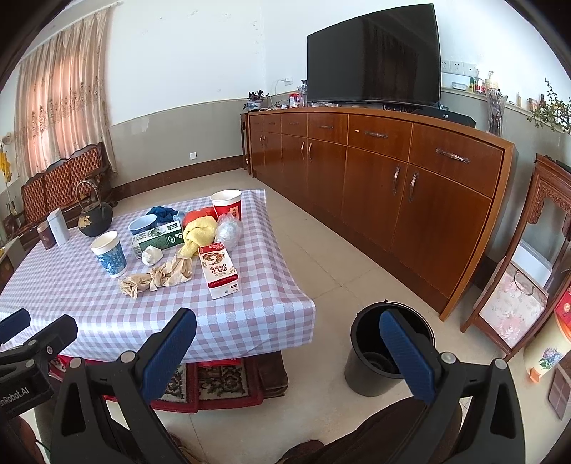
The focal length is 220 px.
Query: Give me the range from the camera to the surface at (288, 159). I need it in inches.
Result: 62.9 in.
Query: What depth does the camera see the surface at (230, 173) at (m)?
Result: 2.665 m.
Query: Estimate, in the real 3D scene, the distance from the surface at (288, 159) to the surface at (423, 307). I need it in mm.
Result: 1355 mm.
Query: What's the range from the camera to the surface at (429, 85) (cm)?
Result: 69.2 cm.
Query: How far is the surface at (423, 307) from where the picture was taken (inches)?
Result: 32.6 in.
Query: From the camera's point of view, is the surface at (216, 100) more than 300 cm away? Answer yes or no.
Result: No.
